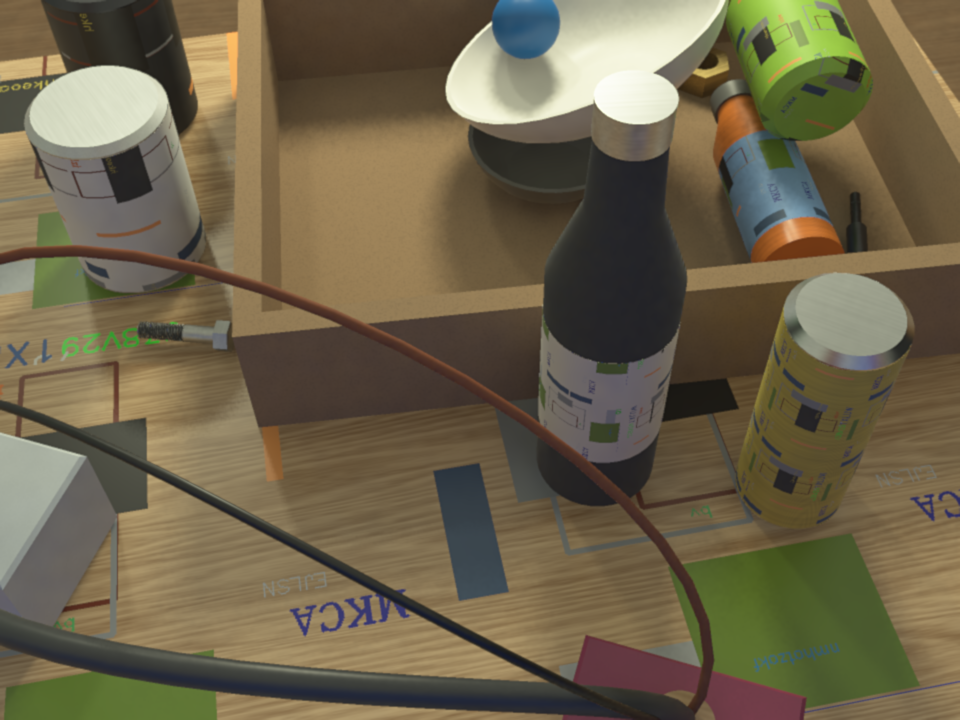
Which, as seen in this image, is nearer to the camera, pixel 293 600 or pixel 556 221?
pixel 293 600

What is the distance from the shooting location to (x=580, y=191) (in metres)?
0.666

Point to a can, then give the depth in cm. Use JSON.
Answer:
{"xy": [117, 173], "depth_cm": 59.1}

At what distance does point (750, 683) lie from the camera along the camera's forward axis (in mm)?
476

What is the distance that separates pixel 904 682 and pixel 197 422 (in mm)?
369

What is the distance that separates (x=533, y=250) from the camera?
67.7 cm

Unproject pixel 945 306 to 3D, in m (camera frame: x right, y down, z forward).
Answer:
(0.241, -0.028, 0.594)

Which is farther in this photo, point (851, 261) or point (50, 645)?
point (851, 261)

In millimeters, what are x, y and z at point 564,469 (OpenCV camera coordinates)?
(41, 53, 555)

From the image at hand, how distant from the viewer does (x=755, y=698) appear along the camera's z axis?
18.57 inches

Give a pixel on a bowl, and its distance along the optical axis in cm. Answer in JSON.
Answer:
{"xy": [579, 65], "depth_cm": 72.2}

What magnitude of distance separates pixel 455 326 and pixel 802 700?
0.756 feet

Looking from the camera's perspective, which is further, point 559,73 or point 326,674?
point 559,73

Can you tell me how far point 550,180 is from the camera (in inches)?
27.89

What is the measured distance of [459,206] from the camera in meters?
0.701

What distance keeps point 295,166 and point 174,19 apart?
114 mm

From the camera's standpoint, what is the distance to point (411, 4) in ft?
2.445

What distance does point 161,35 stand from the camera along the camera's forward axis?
692 mm

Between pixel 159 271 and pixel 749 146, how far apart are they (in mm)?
347
